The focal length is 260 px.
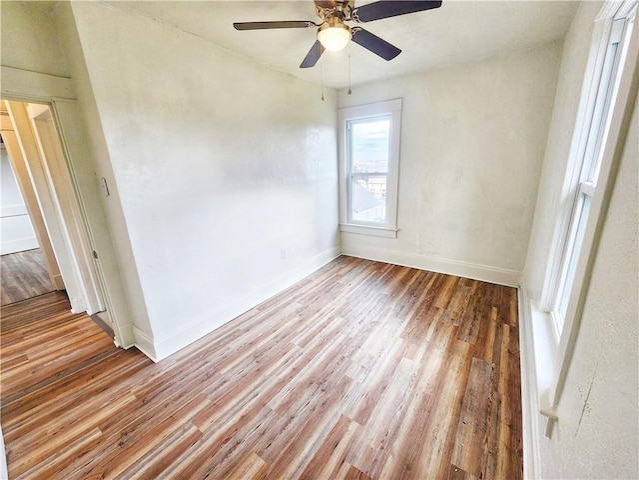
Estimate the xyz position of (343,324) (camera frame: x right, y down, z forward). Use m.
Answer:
(0.23, 0.81, 2.46)

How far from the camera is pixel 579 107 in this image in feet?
5.07

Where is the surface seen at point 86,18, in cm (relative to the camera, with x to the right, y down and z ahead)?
(-141, -134, 156)

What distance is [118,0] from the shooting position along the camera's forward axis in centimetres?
159

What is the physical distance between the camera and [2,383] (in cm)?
192

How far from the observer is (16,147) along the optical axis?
2898 millimetres

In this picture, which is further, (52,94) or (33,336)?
(33,336)

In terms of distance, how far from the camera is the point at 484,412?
1.55 m

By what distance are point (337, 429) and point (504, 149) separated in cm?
306

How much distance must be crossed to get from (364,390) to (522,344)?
132 centimetres

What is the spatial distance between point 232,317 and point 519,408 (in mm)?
2367

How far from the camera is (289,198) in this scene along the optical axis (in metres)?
3.12

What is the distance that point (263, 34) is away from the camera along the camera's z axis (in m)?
2.02

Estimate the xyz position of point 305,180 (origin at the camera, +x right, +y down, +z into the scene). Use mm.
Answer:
(-187, -769, 3328)

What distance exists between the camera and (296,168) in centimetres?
316

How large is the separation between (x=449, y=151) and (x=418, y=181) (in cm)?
48

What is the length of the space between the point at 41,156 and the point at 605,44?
14.3 ft

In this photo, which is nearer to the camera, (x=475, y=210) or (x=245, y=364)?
(x=245, y=364)

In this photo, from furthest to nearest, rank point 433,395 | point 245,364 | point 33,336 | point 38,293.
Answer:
point 38,293
point 33,336
point 245,364
point 433,395

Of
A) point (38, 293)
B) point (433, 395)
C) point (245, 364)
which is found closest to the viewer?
point (433, 395)

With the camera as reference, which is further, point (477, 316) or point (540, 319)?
point (477, 316)

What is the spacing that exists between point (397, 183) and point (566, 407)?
9.63 feet

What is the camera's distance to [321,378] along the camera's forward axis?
1857 mm
